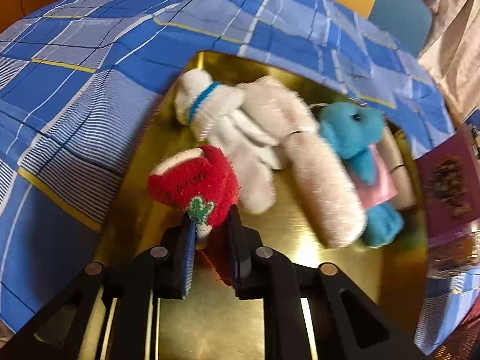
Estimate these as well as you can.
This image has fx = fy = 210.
the red plush mitten seen at <197, 181> width, estimated (centimetres) = 4.1
